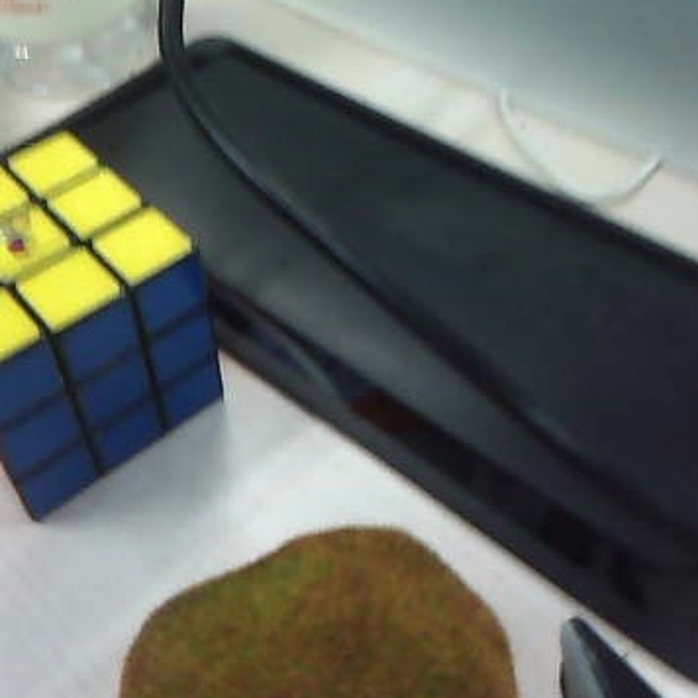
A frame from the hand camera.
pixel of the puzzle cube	(49, 316)
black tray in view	yes
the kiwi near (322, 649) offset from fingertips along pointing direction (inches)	1.1
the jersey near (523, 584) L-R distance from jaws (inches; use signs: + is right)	jersey not found
